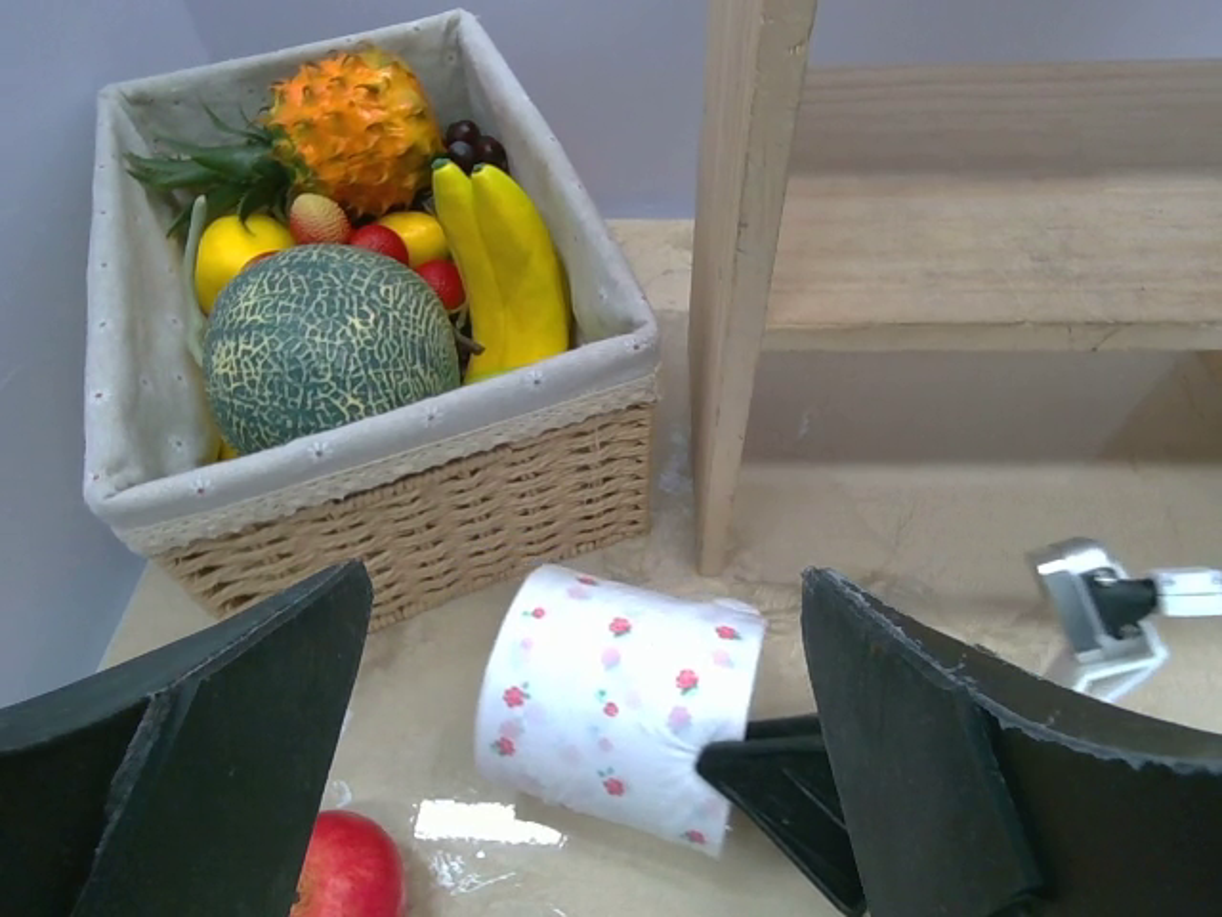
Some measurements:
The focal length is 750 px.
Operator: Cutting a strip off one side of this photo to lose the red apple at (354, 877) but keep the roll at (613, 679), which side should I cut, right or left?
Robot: Left.
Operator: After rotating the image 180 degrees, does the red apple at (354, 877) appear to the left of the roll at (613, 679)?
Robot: No.
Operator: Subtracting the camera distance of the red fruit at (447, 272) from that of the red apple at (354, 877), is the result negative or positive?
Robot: Negative.
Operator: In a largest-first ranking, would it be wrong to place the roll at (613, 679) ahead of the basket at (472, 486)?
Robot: Yes.
